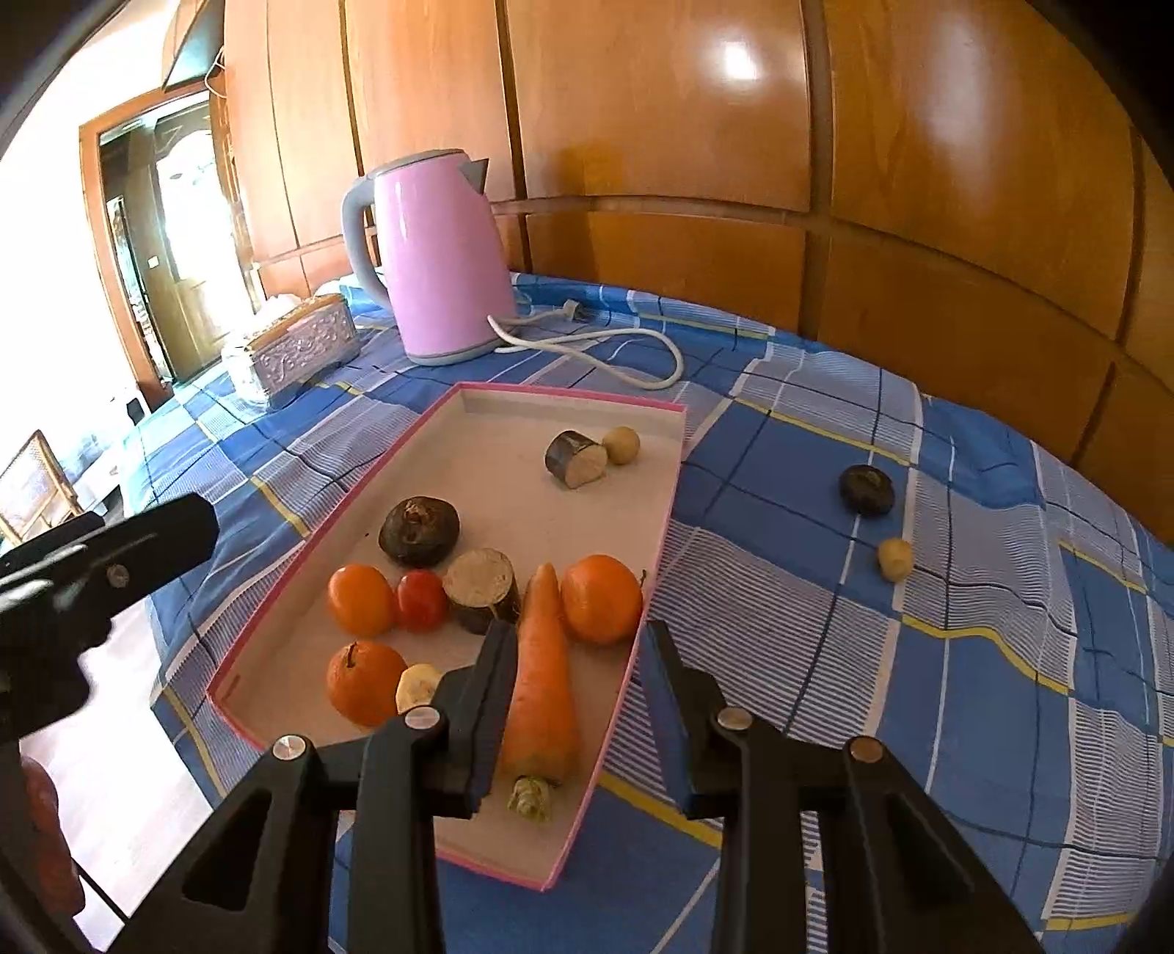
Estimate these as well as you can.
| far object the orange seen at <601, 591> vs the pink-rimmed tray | pink-rimmed tray |
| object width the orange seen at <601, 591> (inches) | 1.4 |
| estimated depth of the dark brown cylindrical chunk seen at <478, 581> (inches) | 8.2 |
